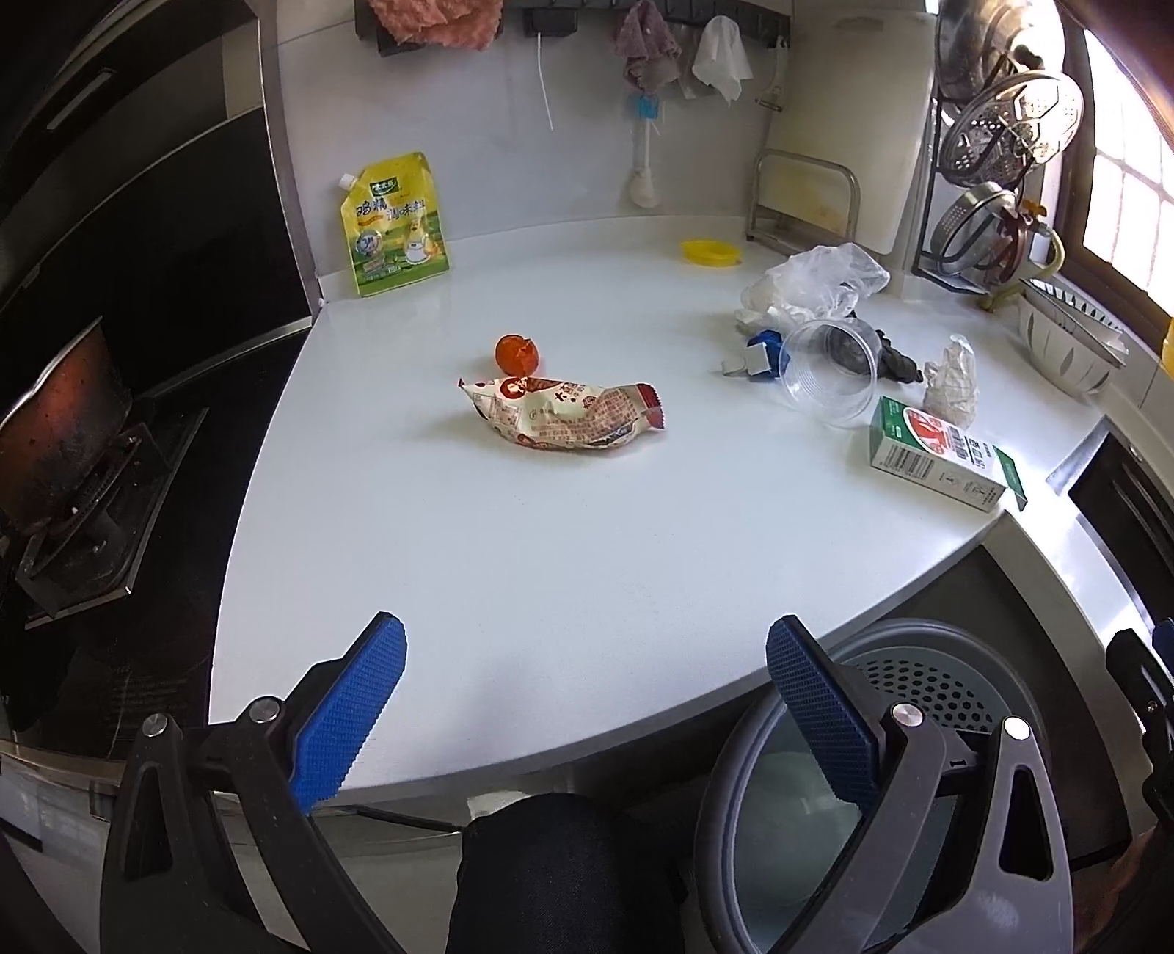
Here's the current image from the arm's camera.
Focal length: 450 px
- If air were blown at the yellow pouch from the outside inward toward the photo's middle, which way would the yellow pouch be pushed, right or left?
= right
- If y coordinates were measured upward from the bottom edge of the photo, which of the snack wrapper or the yellow pouch would have the larger y?
= the yellow pouch
- Dragging both straight at the camera, does the snack wrapper reach it before the yellow pouch?
= yes
- If the robot kept only the right half of the image, would the yellow pouch still be visible?
= no
- Suppose the gripper picks items starting from the bottom of the frame and working up. Which of the yellow pouch or the snack wrapper does it pick first?
= the snack wrapper
